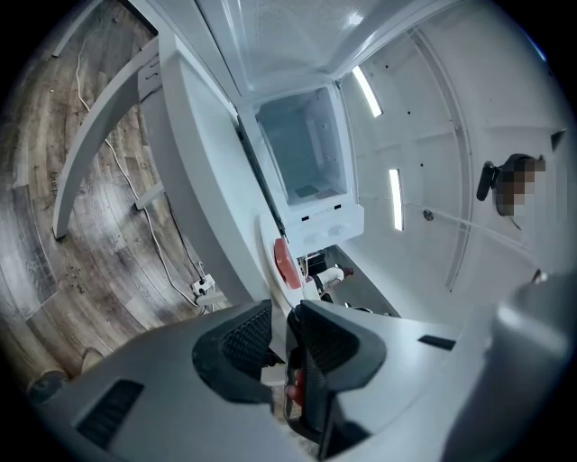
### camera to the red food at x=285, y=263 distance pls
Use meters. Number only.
0.16

